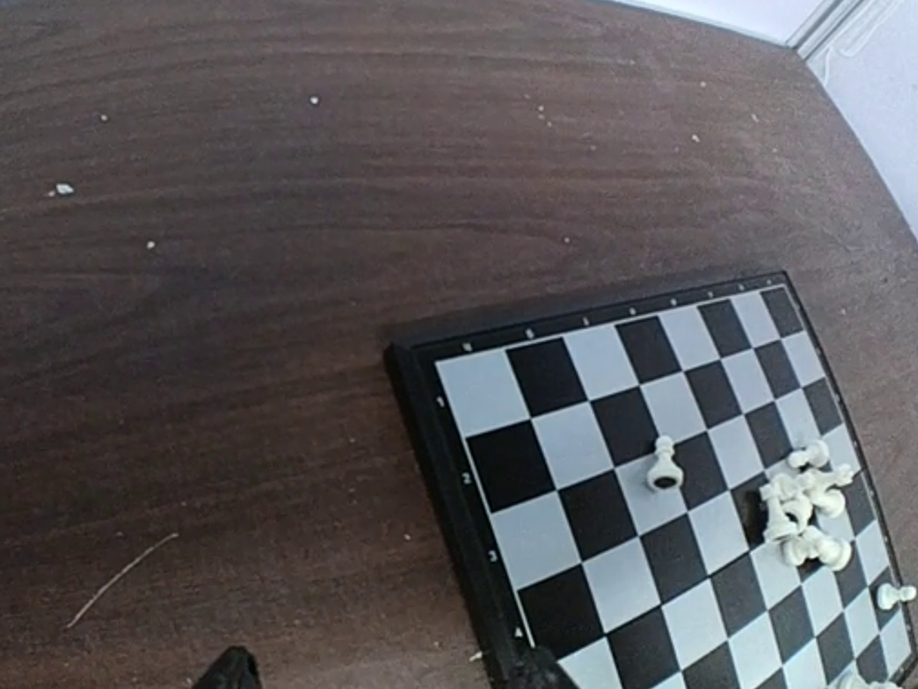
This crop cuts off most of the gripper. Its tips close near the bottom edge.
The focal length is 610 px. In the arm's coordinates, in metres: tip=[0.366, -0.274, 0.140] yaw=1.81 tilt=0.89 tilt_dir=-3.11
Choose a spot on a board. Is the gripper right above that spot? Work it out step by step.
Board: pixel (704, 644)
Going straight down, the gripper lands at: (298, 650)
Error right in the picture ≈ 0.175 m
Error up in the picture ≈ -0.007 m
Picture right, in the arm's axes = (cos(yaw), sin(yaw)) = (cos(1.81), sin(1.81)) = (-0.237, 0.972)
Picture up, in the arm's axes = (-sin(yaw), cos(yaw)) = (-0.972, -0.237)
Move = error right × picture right + error up × picture up = 0.175 × (-0.237, 0.972) + (-0.007) × (-0.972, -0.237) = (-0.035, 0.172) m
Target = tip + move = (0.366, -0.274) + (-0.035, 0.172) = (0.331, -0.102) m
Length of the move = √((-0.035)² + 0.172²) = 0.176 m
Lined up (within 0.02 m)? 0.176 ≥ 0.02, so no
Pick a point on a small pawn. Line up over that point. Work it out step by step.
Small pawn: pixel (813, 457)
Going straight down, the gripper lands at: (298, 650)
Error right in the picture ≈ 0.265 m
Error up in the picture ≈ 0.081 m
Picture right, in the arm's axes = (cos(yaw), sin(yaw)) = (cos(1.81), sin(1.81)) = (-0.237, 0.972)
Picture up, in the arm's axes = (-sin(yaw), cos(yaw)) = (-0.972, -0.237)
Move = error right × picture right + error up × picture up = 0.265 × (-0.237, 0.972) + 0.081 × (-0.972, -0.237) = (-0.142, 0.238) m
Target = tip + move = (0.366, -0.274) + (-0.142, 0.238) = (0.224, -0.036) m
Length of the move = √((-0.142)² + 0.238²) = 0.277 m
Lined up already (within 0.02 m)? 0.277 ≥ 0.02, so no
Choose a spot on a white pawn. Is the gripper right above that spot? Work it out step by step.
White pawn: pixel (664, 475)
Going straight down, the gripper lands at: (298, 650)
Error right in the picture ≈ 0.149 m
Error up in the picture ≈ 0.069 m
Picture right, in the arm's axes = (cos(yaw), sin(yaw)) = (cos(1.81), sin(1.81)) = (-0.237, 0.972)
Picture up, in the arm's axes = (-sin(yaw), cos(yaw)) = (-0.972, -0.237)
Move = error right × picture right + error up × picture up = 0.149 × (-0.237, 0.972) + 0.069 × (-0.972, -0.237) = (-0.102, 0.128) m
Target = tip + move = (0.366, -0.274) + (-0.102, 0.128) = (0.264, -0.146) m
Length of the move = √((-0.102)² + 0.128²) = 0.164 m
Lined up (within 0.02 m)? 0.164 ≥ 0.02, so no
